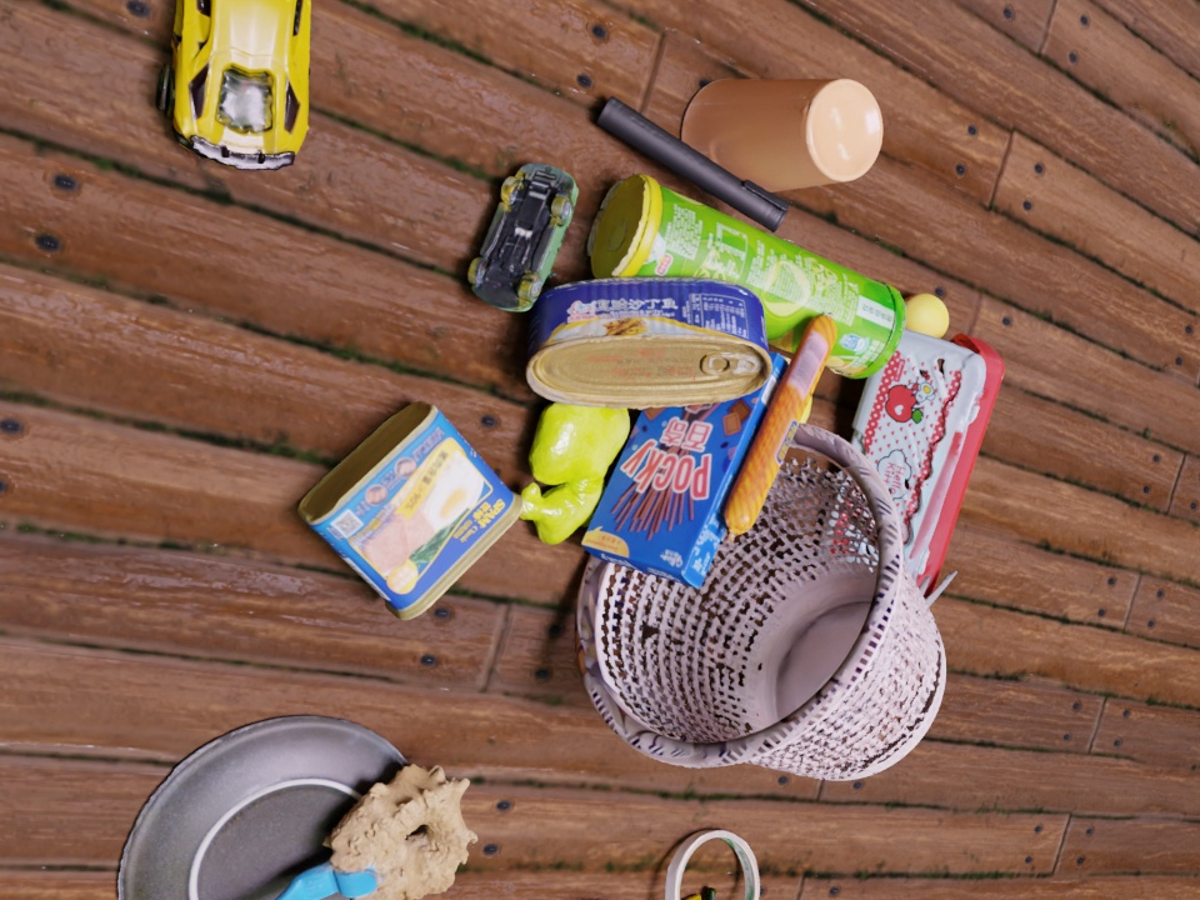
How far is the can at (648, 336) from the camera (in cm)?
70.0
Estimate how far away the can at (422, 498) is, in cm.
67.1
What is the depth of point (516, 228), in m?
0.665
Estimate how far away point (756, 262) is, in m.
0.719
